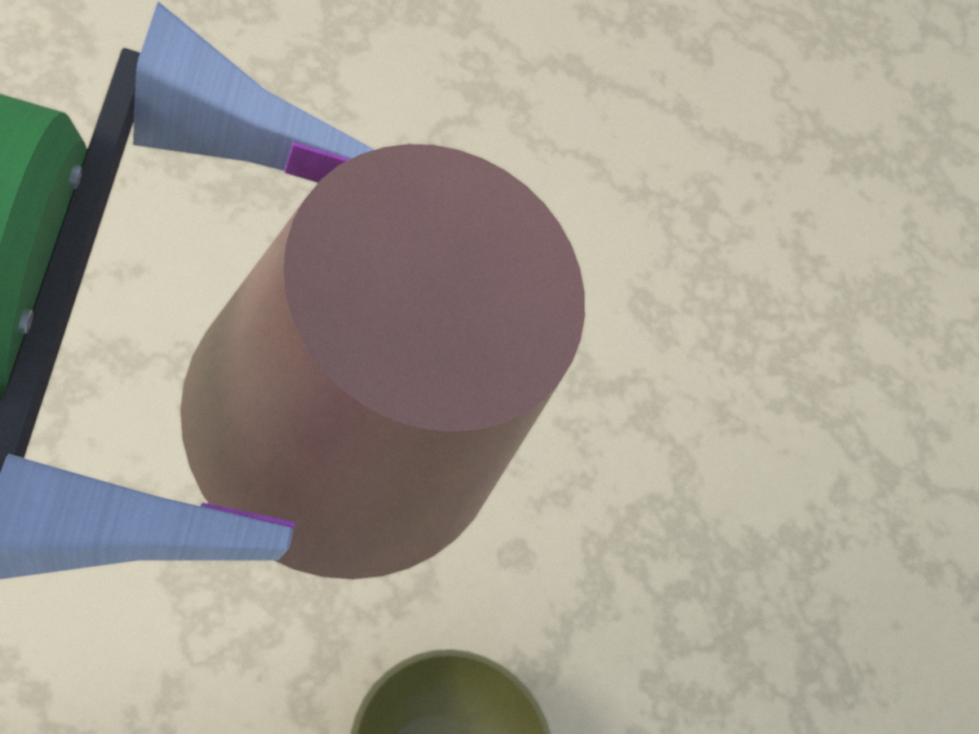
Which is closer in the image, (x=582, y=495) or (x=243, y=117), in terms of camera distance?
(x=243, y=117)

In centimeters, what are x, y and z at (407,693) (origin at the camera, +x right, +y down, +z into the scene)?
(-3.8, 15.2, 51.2)

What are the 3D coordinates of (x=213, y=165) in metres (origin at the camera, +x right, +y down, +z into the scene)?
(-0.163, -0.119, 0.650)

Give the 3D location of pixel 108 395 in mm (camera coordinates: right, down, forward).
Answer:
(-194, 14, 559)

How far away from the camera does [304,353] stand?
0.20 m

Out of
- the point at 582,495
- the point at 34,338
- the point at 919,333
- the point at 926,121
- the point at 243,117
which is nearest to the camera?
the point at 34,338

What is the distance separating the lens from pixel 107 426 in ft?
1.80

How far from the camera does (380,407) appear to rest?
0.660ft

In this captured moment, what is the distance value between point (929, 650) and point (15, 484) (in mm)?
558

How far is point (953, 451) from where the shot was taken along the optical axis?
27.79 inches

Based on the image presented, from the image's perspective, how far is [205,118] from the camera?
0.25 metres

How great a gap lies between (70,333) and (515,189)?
41.0 cm

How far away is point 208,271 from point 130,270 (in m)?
0.04

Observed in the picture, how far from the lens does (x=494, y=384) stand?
210 mm

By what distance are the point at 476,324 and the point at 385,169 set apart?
3.6cm

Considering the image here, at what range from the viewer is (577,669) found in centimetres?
55.8

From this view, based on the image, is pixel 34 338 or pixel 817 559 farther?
pixel 817 559

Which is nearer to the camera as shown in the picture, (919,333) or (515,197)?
(515,197)

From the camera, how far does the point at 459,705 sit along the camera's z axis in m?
0.52

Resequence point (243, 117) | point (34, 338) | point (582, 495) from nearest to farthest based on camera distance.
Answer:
point (34, 338), point (243, 117), point (582, 495)

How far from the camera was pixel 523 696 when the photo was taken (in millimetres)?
507

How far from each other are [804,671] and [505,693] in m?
0.18
